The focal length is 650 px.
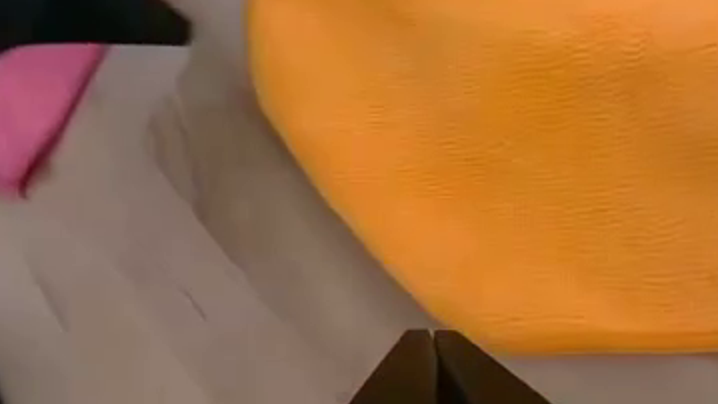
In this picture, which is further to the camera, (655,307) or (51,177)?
(51,177)

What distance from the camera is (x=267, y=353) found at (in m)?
0.24

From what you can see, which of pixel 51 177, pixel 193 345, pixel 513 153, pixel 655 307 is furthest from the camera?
pixel 51 177

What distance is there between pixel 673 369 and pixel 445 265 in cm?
7.2

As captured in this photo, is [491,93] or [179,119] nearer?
[491,93]

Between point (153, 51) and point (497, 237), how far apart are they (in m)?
0.19

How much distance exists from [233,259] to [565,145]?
0.13m

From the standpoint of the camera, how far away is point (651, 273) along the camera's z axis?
0.17 m

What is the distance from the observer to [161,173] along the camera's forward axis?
11.31 inches

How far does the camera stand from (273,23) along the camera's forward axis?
10.29 inches

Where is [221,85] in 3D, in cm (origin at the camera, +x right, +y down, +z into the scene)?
(-5.7, -4.9, 27.8)

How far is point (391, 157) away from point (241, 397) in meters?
0.11

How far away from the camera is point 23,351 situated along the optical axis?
315 mm

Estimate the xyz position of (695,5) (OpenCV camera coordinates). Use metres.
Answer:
(0.095, -0.056, 0.183)

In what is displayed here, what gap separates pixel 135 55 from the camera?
1.022 ft

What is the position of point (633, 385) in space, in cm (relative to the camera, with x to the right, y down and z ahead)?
(7.5, 5.0, 17.3)

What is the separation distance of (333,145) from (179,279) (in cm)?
9.0

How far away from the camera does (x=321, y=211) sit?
0.24 meters

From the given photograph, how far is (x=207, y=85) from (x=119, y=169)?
0.199ft

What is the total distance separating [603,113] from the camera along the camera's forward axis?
0.623ft

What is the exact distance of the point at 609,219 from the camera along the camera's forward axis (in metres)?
0.18

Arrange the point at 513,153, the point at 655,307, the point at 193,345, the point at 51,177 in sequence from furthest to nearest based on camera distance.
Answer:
the point at 51,177 → the point at 193,345 → the point at 513,153 → the point at 655,307

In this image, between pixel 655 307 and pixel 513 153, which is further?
pixel 513 153
